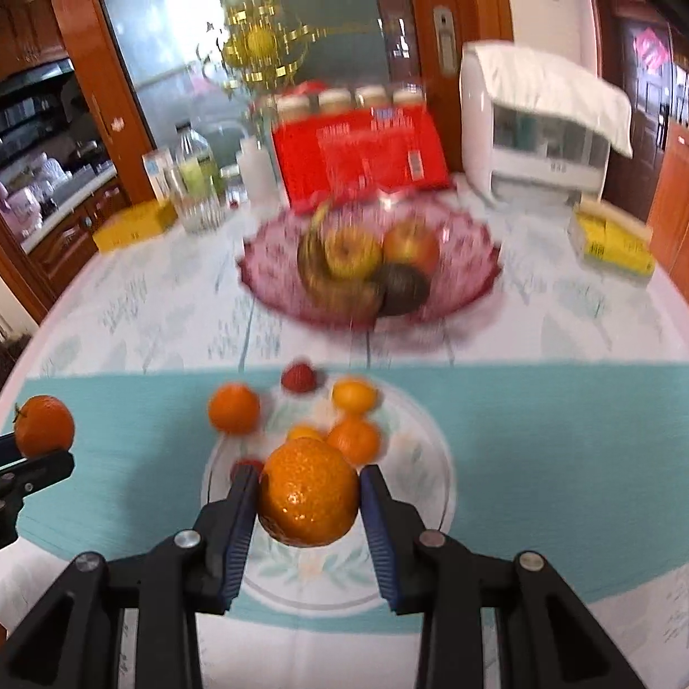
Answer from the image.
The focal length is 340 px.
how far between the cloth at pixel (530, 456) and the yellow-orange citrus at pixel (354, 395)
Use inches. I get 6.3 in.
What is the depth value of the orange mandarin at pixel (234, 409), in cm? Looks like 27.6 cm.
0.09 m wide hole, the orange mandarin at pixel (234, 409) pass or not Yes
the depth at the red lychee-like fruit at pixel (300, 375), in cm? It's about 29.1 cm away.
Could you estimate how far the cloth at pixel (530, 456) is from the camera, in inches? Roughly 9.2 in.
